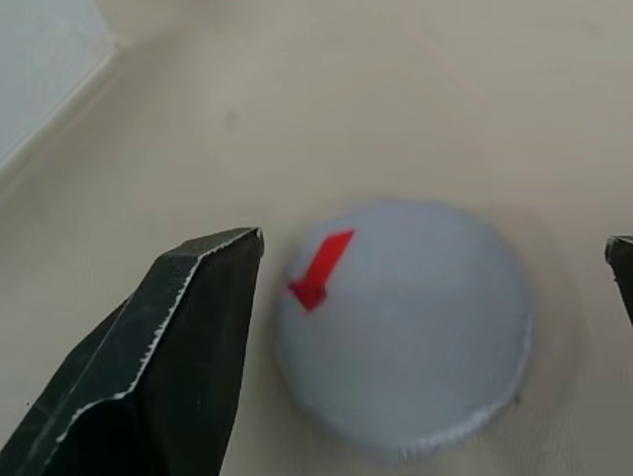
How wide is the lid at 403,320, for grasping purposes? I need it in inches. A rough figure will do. around 2 inches
